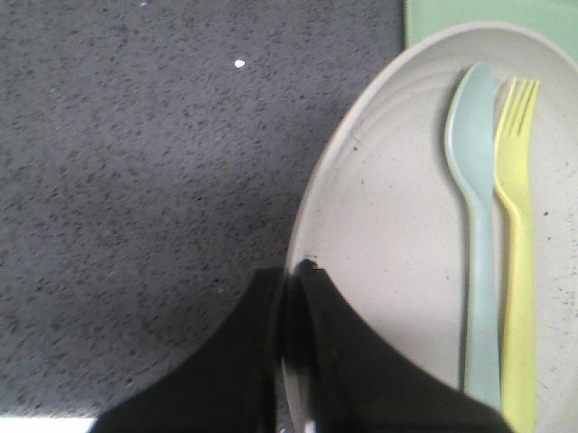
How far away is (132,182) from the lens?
265 mm

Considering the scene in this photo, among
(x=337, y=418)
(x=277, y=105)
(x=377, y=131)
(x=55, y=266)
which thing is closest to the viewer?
(x=337, y=418)

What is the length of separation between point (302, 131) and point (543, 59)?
0.148 m

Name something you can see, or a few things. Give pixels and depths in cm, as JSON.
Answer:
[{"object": "yellow fork", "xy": [517, 226], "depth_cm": 20.3}, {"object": "pale blue-grey spoon", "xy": [476, 207], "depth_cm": 19.1}]

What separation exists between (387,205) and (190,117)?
16.3 centimetres

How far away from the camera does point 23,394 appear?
0.224 metres

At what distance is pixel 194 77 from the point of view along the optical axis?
0.294 meters

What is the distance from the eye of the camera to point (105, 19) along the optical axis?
289 millimetres

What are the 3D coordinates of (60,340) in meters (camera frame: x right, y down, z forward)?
(-0.120, 0.076, 0.234)

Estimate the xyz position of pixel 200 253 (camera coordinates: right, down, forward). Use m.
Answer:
(-0.053, 0.034, 0.264)

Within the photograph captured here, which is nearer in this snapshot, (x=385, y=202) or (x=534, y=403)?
(x=385, y=202)

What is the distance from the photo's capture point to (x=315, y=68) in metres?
0.318

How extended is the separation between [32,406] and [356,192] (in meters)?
0.197

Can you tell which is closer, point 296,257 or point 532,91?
point 296,257

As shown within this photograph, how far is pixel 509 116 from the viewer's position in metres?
0.207

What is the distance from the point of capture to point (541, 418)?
8.13 inches

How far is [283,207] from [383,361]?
21.2 cm

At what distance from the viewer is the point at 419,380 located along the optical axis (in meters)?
0.068
